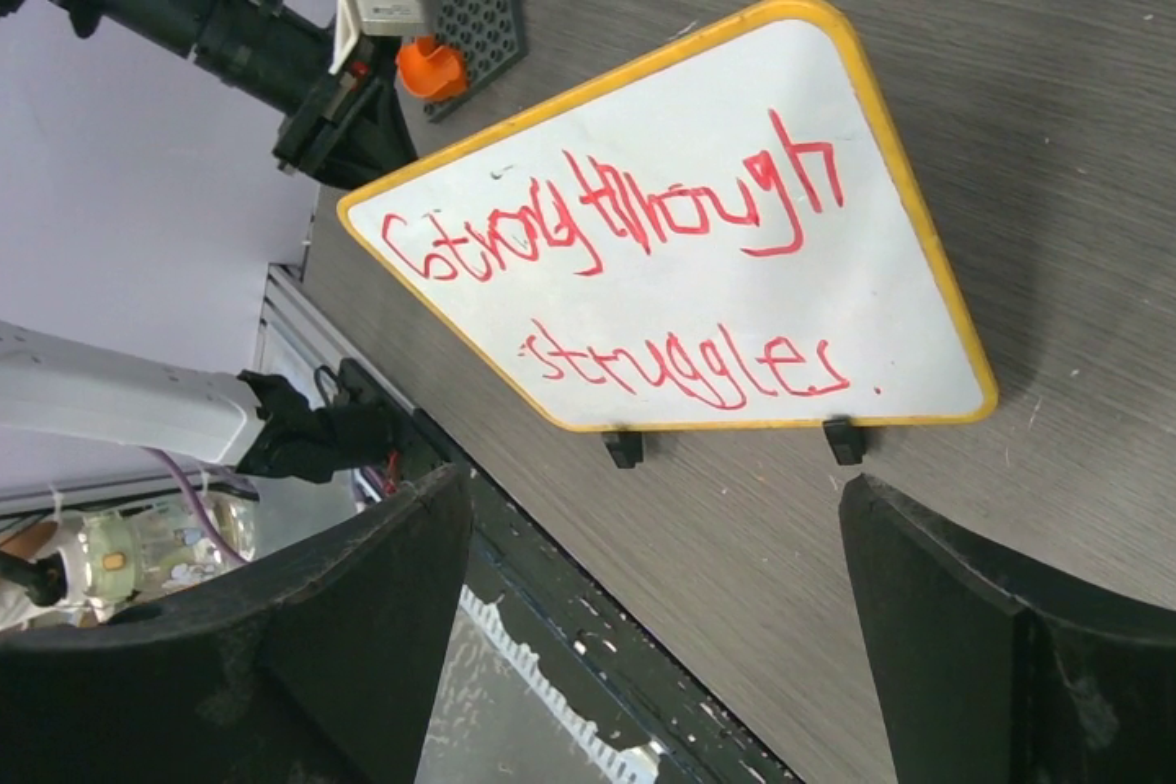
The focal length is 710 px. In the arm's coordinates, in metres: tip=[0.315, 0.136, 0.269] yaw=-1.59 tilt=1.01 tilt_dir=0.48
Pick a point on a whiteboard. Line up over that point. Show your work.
Whiteboard: at (665, 244)
Going straight down, the gripper lands at: (959, 425)
Error right in the image ≈ -0.098 m
Error up in the image ≈ 0.080 m
Image right, in the arm's axes = (cos(yaw), sin(yaw)) = (cos(-1.59), sin(-1.59)) = (-0.019, -1.000)
Image up, in the arm's axes = (-sin(yaw), cos(yaw)) = (1.000, -0.019)
Move = error right · image right + error up · image up = -0.098 · (-0.019, -1.000) + 0.080 · (1.000, -0.019) = (0.082, 0.096) m
Target = tip + move = (0.315, 0.136) + (0.082, 0.096) = (0.397, 0.232) m
Distance to move = √(0.082² + 0.096²) = 0.126 m
Lined up to begin with (within 0.02 m)? 0.126 ≥ 0.02, so no
